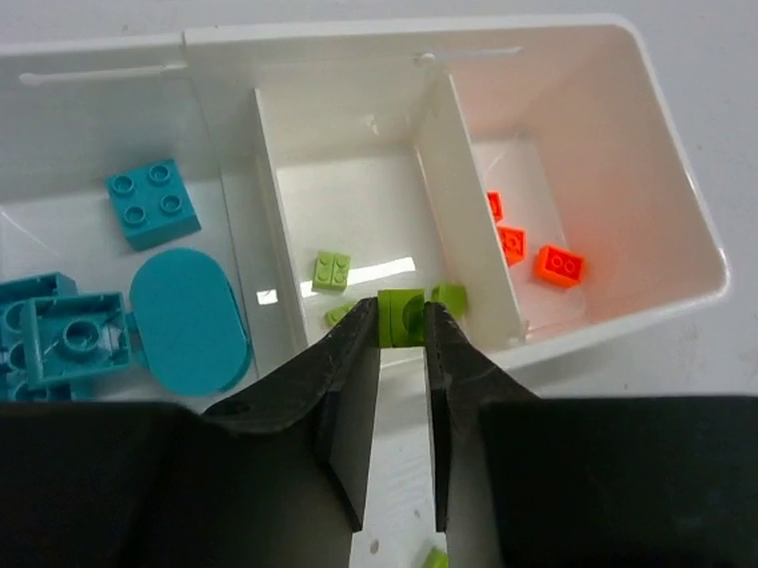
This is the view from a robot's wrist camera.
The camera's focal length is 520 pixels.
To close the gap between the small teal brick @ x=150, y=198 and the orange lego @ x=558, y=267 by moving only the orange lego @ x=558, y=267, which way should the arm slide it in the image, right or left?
left

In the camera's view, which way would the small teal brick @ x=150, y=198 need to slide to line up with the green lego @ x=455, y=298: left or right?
right

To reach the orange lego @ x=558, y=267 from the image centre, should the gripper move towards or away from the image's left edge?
away from

